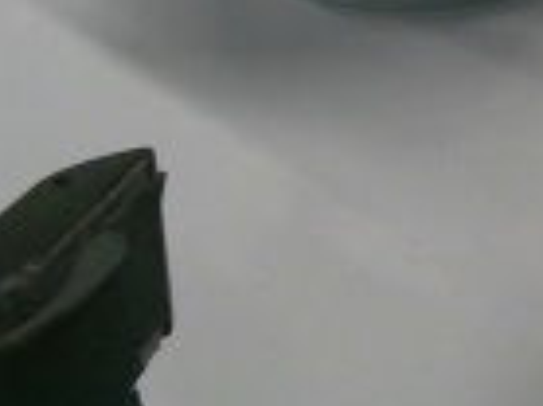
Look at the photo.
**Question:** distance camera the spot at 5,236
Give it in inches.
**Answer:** 3.1 inches from the camera.

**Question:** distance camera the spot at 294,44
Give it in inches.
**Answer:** 8.1 inches from the camera.

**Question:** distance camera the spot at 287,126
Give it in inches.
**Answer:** 7.5 inches from the camera.

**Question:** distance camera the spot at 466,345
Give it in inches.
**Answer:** 6.0 inches from the camera.

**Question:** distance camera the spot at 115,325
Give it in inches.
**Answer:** 3.3 inches from the camera.

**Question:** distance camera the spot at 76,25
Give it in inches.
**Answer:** 9.0 inches from the camera.

